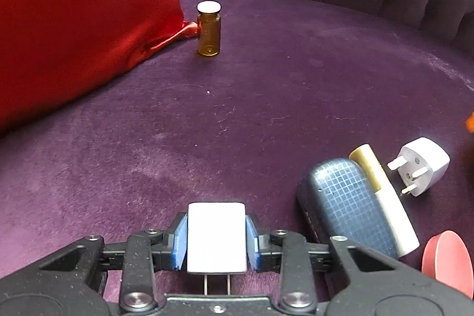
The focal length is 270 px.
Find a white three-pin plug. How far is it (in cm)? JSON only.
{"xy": [421, 166], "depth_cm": 16.6}
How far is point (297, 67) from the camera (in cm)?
24.4
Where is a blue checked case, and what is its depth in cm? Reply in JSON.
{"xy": [344, 206], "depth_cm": 15.0}
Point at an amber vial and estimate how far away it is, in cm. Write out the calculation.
Pixel: (209, 29)
Opposite edges: (198, 28), (221, 28)
Span in pixels = 221 - 198 = 23 px
Actual span ≈ 2.0 cm
Depth = focal length · actual span / span in pixels = 270 · 2.0 / 23 = 23.5 cm
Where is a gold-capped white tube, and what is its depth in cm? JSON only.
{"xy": [384, 195], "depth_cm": 15.7}
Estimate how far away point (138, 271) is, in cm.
7.3
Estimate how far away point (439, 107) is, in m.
0.236
